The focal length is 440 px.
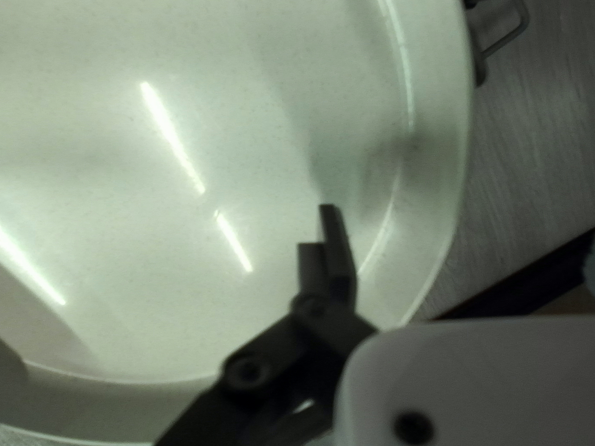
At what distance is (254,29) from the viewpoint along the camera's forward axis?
0.140 meters

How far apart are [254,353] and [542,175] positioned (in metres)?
0.272

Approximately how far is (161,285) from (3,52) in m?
0.099

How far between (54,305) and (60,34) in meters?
0.110

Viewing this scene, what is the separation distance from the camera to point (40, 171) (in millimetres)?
161

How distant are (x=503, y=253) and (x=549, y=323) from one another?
0.829 feet

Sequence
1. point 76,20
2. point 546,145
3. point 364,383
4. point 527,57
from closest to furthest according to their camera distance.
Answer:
1. point 364,383
2. point 76,20
3. point 527,57
4. point 546,145

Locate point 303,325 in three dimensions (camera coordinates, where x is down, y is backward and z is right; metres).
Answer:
(0.024, -0.104, 0.001)

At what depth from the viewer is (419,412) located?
71mm

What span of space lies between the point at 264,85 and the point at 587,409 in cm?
12.1

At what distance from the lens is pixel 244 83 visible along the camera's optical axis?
0.483 feet

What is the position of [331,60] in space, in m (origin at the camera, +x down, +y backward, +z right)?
(-0.052, -0.143, 0.011)

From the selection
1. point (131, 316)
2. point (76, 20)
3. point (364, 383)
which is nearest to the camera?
point (364, 383)

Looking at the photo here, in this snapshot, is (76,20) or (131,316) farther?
(131,316)

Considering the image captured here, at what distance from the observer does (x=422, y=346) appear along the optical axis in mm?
80

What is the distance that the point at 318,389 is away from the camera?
11.2 centimetres

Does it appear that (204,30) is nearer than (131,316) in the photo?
Yes

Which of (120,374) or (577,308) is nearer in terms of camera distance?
(120,374)

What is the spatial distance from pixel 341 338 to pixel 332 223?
0.142ft

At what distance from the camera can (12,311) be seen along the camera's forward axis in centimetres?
18.8

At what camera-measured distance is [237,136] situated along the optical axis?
0.156 metres

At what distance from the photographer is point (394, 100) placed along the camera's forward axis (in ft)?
0.482

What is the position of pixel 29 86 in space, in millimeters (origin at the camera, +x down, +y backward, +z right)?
(-46, -146, -90)
